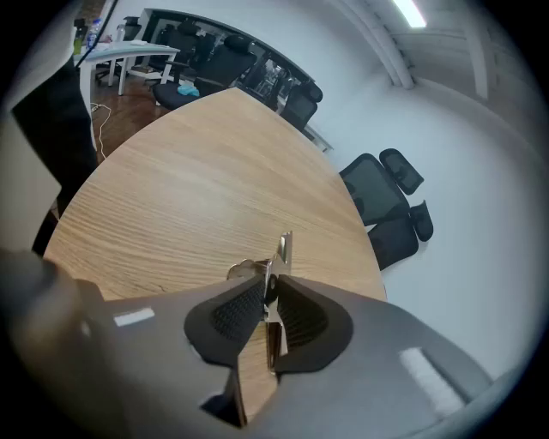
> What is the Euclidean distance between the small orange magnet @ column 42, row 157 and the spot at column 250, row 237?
not in frame
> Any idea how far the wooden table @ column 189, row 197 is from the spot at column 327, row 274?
21.2 cm
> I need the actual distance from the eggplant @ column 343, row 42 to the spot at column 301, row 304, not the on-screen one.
not in frame
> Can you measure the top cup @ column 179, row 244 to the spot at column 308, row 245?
no top cup in this image
